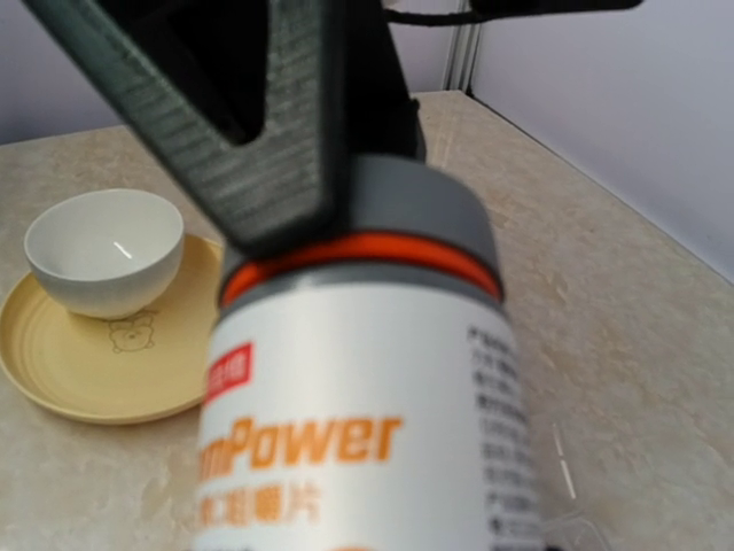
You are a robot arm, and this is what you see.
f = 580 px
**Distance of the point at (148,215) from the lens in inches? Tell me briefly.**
17.5 inches or so.

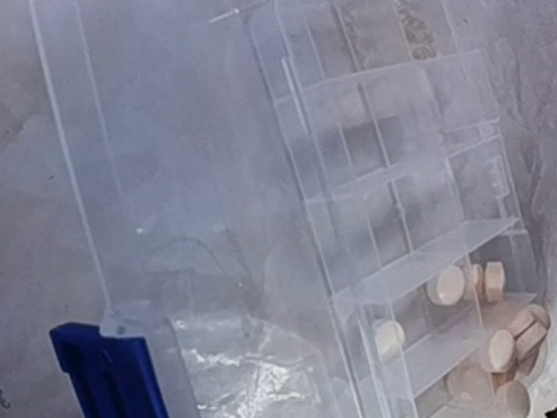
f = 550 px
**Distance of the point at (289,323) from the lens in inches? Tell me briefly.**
5.1 inches or so.

